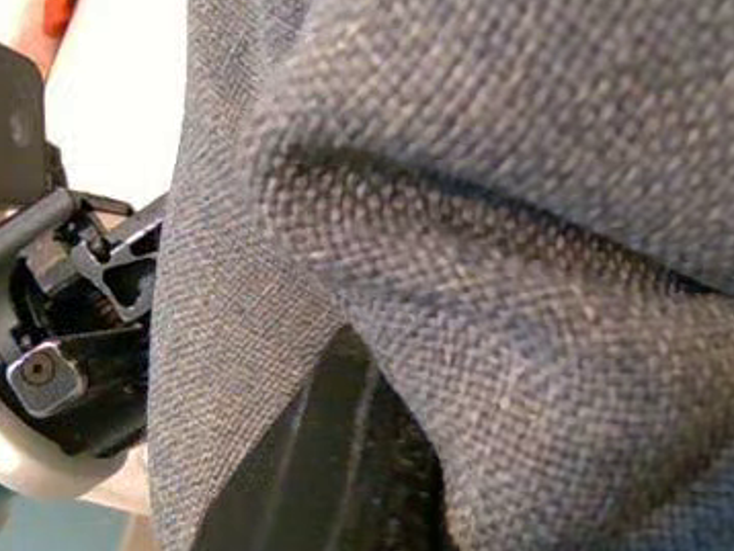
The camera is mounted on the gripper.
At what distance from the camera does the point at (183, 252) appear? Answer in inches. It's roughly 4.5 inches from the lens.
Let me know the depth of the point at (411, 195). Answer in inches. Around 2.4 inches.
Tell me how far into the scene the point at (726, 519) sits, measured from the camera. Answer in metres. About 0.059 metres.
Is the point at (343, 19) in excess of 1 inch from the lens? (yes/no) Yes.
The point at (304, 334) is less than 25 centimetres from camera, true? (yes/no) Yes.
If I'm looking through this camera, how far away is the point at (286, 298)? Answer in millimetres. Somewhere near 106 millimetres.
